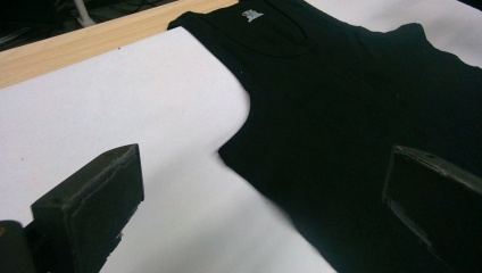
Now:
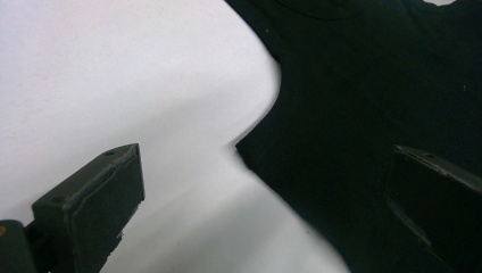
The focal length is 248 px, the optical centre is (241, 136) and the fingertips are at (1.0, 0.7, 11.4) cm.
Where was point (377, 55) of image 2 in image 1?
[327, 79]
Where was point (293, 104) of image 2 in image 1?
[258, 121]
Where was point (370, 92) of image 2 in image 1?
[317, 108]
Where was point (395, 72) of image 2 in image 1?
[340, 90]
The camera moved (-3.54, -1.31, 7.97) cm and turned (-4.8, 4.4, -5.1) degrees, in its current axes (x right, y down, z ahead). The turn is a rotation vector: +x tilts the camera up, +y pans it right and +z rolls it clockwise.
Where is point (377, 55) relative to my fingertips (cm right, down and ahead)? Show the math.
In image 1: (327, 79)
Lens distortion: small
Corrected for the turn = (327, 79) rotated by (4.8, -4.4, 5.1) degrees = (313, 65)
Shift in x = 313 - 377 = -64 px
Pixels from centre = 313 - 241 = 72 px
Depth = (focal length * move right - pixels from centre * move ahead) / shift = (248 * (-3.54) - 72 * 7.97) / (-64) = (-877.92 - 573.84) / (-64) = -1451.76 / (-64) = 22.7 cm
Right of the camera: about 12.7 cm
Down from the camera: about -7.6 cm
Offset = (right, down, depth) - fingertips = (12.7, -7.6, 22.7) - (1.0, 0.7, 11.4) = (11.7, -8.3, 11.3) cm
Between the fingers? no
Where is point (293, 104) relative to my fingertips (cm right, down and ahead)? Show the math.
In image 1: (258, 121)
Lens distortion: small
Corrected for the turn = (258, 121) rotated by (4.8, -4.4, 5.1) degrees = (241, 101)
Shift in x = 241 - 293 = -52 px
Pixels from centre = 241 - 241 = 0 px
Depth = (focal length * move right - pixels from centre * move ahead) / shift = (248 * (-3.54) - 0 * 7.97) / (-52) = (-877.92 - 0) / (-52) = -877.92 / (-52) = 16.9 cm
Right of the camera = (x - centre x) * depth / focal length = (293 - 241) * 16.9 / 248 = 3.5 cm
Down from the camera = (y - centre y) * depth / focal length = (104 - 136) * 16.9 / 248 = -2.2 cm
Offset = (right, down, depth) - fingertips = (3.5, -2.2, 16.9) - (1.0, 0.7, 11.4) = (2.5, -2.9, 5.5) cm
Between the fingers? no
